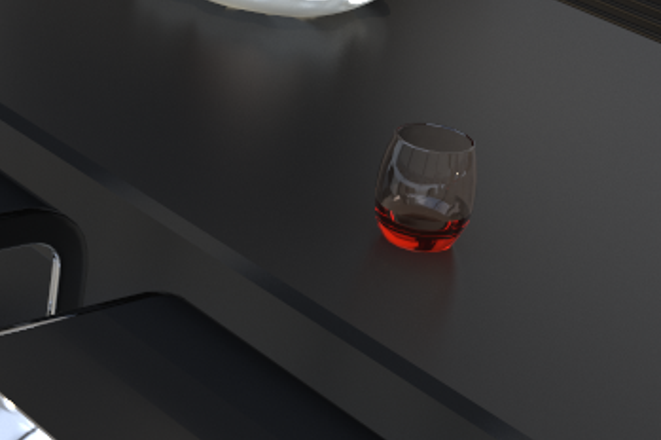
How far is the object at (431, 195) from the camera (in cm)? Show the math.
Edge pixels: (425, 123), (425, 251)
Actual span ≈ 12.3 cm
Span in the image = 251 - 123 = 128 px
Focal length ≈ 1680 px
Distance = focal length × actual span / span in the image = 1680 × 12.3 / 128 = 161.4 cm
